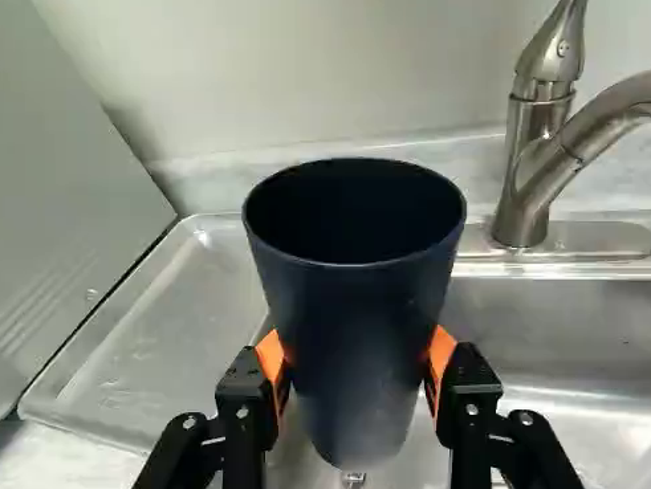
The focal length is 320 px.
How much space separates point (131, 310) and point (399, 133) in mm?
418

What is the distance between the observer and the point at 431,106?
385mm

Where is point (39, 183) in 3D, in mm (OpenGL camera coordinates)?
(-298, 62, -363)

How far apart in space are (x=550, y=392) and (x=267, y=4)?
57.6 centimetres

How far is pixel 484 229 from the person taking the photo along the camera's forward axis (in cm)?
35.8

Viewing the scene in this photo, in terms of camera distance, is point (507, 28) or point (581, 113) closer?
point (581, 113)

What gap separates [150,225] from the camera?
48.8 centimetres

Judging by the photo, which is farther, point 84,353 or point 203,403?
point 84,353

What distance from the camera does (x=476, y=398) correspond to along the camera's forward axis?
4.52 inches

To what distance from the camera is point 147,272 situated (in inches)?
18.42

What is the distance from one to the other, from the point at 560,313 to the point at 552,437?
286 millimetres

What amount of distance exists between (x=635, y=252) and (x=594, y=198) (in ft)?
0.309

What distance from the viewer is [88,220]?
1.337 ft

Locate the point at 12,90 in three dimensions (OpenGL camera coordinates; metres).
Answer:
(-0.306, 0.150, -0.345)

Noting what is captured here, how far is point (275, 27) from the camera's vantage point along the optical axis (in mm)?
380

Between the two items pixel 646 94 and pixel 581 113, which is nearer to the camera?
pixel 646 94

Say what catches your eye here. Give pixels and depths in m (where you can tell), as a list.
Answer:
- dark blue cup (355,313)
- metal tray (149,342): 0.379 m

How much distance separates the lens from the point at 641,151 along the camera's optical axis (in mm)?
318
